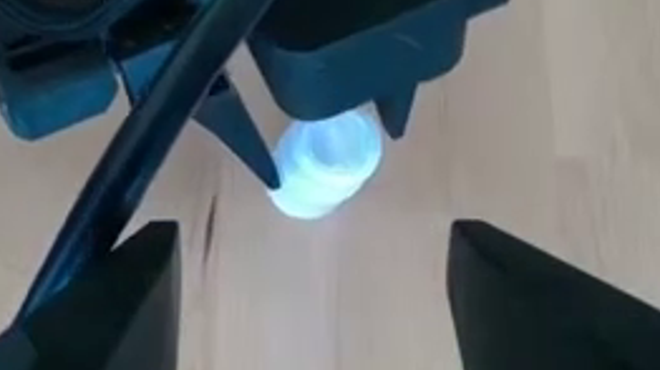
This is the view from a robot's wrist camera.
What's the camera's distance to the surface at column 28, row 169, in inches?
12.2in.
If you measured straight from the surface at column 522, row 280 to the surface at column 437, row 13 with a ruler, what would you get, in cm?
9.7cm.
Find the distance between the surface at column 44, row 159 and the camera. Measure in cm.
31.1cm.
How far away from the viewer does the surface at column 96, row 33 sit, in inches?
8.2in.
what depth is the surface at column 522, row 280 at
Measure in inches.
3.4in.
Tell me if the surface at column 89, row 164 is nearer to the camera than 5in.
No.
